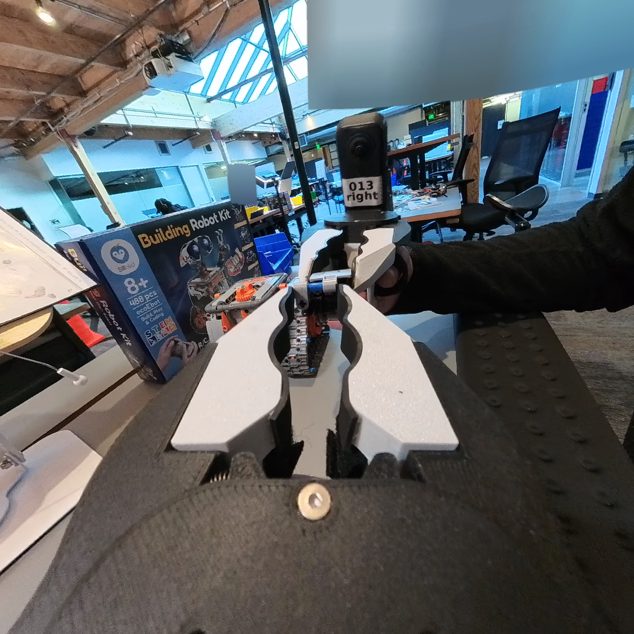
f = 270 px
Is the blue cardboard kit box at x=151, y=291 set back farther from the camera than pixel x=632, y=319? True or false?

false

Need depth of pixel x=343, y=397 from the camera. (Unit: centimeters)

about 7.4 centimeters

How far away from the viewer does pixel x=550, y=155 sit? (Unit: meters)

about 4.336 meters

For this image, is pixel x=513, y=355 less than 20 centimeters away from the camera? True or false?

false

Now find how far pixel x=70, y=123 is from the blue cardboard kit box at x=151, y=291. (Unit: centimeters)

about 721.6 centimeters

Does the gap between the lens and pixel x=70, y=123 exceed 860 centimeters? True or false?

false

